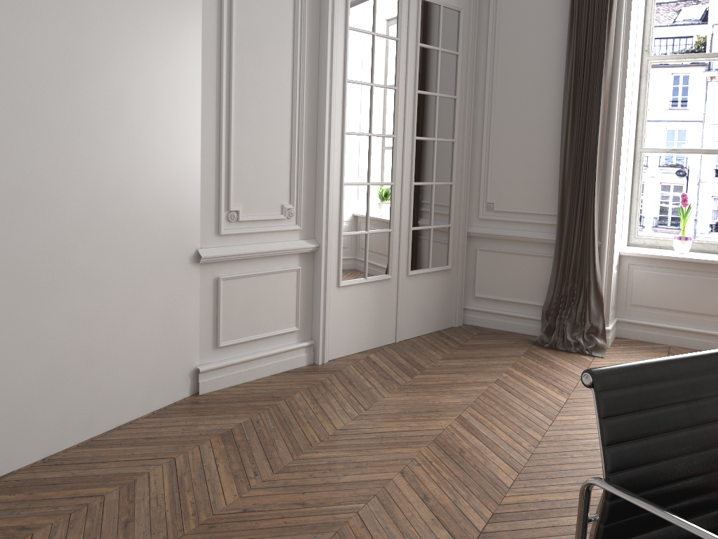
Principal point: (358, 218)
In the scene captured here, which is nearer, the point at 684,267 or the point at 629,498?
the point at 629,498

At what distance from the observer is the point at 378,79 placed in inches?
166

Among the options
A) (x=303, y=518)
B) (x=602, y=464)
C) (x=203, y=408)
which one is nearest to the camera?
(x=602, y=464)

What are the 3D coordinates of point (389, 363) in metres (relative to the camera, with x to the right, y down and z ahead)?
(0.20, 0.95, 4.09)

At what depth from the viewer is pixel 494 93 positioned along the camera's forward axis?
495cm

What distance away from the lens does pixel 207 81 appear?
3358mm

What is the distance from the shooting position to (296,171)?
3.85 m

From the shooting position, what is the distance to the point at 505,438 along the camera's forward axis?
303 centimetres

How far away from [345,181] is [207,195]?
3.26 ft

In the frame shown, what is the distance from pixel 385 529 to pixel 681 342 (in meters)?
3.40

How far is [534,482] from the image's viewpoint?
262 cm

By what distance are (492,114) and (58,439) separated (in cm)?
373

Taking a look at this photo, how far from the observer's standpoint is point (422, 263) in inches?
186

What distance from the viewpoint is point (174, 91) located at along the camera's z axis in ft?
10.4

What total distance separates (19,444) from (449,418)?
201 centimetres

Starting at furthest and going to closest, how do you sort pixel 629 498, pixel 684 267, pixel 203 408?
pixel 684 267 → pixel 203 408 → pixel 629 498

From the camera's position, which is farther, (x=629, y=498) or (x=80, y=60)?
(x=80, y=60)

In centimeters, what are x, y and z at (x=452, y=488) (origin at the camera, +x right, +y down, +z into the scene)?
(39, 111, 256)

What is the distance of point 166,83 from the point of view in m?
3.12

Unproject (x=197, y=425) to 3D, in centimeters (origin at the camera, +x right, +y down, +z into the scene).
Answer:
(-80, 102, 307)

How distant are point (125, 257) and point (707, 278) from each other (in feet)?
13.3

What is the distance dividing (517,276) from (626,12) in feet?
6.90
